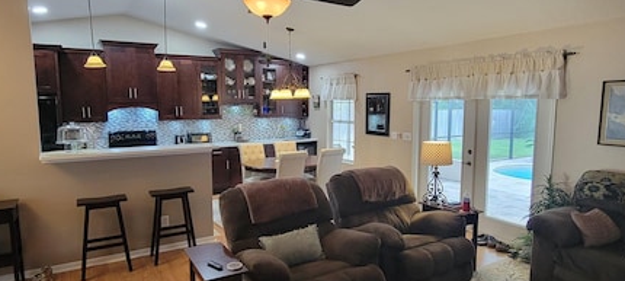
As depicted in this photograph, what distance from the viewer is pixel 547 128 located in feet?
14.2

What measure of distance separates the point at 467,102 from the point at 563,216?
196 cm

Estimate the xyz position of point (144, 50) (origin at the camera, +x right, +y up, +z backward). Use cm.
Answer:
(-262, 140, -654)

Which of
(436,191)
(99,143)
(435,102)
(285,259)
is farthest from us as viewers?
(99,143)

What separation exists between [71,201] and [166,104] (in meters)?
3.10

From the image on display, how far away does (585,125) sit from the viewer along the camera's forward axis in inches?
158

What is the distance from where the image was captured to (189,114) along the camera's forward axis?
23.2 ft

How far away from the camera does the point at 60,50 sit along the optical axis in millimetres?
5888

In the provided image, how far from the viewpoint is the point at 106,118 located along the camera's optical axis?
251 inches

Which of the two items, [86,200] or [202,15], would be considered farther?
[202,15]

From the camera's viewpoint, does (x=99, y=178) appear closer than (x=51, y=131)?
Yes

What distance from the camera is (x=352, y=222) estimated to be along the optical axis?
3.71 m

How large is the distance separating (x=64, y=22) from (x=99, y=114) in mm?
1422

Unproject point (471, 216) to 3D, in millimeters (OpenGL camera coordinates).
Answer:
(1506, -718, -3994)

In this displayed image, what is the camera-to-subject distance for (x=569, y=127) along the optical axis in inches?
163

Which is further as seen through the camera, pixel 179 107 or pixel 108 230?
pixel 179 107

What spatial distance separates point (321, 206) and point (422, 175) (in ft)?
9.16

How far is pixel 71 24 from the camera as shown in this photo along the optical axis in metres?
6.22

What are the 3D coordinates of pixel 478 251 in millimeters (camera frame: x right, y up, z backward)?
(1817, -1209, -4601)

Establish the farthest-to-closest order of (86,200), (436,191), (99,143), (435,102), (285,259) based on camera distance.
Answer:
(99,143) → (435,102) → (436,191) → (86,200) → (285,259)

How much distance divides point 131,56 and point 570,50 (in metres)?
5.79

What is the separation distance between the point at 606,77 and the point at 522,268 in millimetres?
1924

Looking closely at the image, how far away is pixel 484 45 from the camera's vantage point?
482 cm
